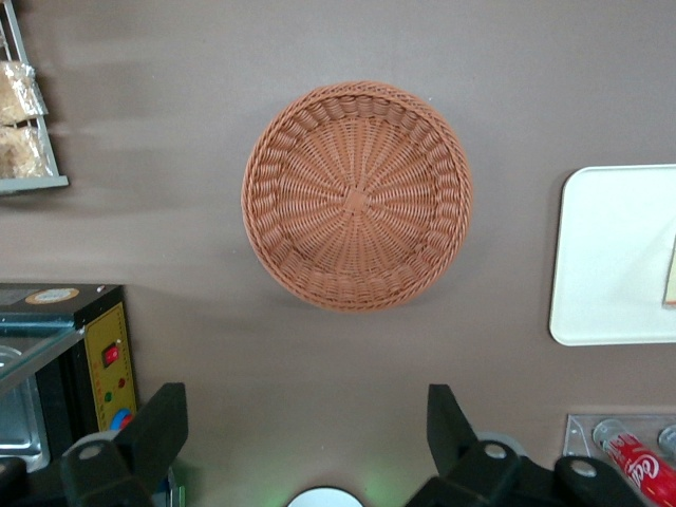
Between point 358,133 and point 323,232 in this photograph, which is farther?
point 323,232

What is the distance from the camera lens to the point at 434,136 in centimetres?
50.7

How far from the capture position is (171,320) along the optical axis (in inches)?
24.60

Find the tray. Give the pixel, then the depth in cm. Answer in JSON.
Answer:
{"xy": [613, 255], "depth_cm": 58.9}

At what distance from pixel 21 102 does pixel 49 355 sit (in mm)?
322

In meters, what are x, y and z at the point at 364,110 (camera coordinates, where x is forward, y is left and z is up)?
(0.520, -0.030, 0.189)

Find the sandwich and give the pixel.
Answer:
(671,277)

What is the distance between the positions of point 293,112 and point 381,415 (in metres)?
0.48

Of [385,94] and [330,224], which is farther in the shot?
[330,224]

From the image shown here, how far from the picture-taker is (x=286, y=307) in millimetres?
617

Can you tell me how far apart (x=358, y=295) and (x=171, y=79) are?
38.2 cm

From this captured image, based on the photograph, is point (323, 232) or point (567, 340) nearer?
point (323, 232)

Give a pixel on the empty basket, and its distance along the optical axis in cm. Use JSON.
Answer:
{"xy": [356, 194], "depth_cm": 56.0}

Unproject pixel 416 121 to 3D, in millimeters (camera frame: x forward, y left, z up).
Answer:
(506, -94, 170)

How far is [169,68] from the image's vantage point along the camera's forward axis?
1.757ft

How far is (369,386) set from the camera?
2.130ft

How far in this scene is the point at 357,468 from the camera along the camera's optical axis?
688 mm

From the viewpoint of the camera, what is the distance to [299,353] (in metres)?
0.64

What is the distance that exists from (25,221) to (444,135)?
595 mm

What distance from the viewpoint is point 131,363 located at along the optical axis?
25.14 inches
